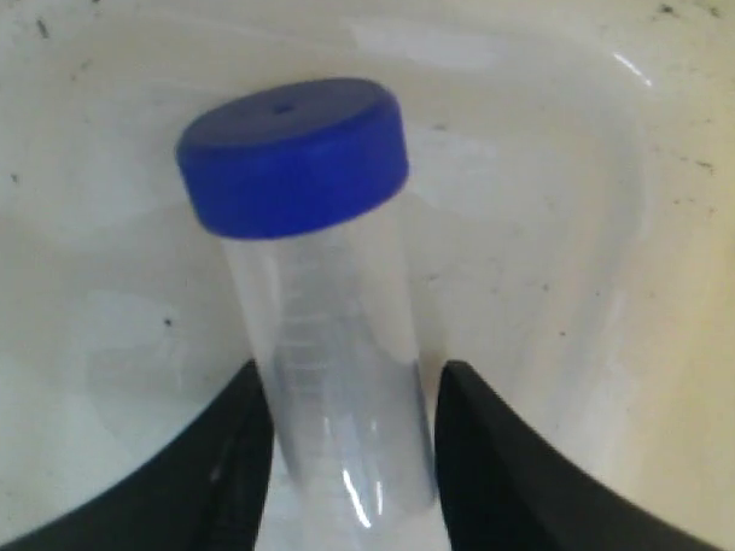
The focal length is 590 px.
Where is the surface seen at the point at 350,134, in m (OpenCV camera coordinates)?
(-0.002, -0.019, 0.080)

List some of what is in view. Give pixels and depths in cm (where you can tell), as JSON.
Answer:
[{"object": "clear capped tube", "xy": [326, 332]}, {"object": "blue cap", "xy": [293, 157], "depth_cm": 7.8}]

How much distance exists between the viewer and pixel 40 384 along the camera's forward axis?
11.8 centimetres

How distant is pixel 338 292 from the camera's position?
9.8 cm

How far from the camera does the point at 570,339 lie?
0.407ft

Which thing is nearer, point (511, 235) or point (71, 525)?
point (71, 525)

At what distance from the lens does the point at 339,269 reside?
0.096 m

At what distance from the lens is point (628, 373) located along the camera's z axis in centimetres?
12.7

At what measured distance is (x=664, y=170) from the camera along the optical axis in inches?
4.32

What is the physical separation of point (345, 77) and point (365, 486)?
7.5 cm

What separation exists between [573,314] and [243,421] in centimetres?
6.9

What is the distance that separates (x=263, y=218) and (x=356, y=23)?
40 millimetres

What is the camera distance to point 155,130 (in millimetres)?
102

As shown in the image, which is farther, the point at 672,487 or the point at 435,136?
the point at 672,487

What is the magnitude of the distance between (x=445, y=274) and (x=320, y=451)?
4.1cm

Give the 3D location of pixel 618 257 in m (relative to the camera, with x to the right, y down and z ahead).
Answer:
(0.049, -0.004, 0.117)

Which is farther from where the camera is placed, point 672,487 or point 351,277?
point 672,487

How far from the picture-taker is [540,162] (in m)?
0.110
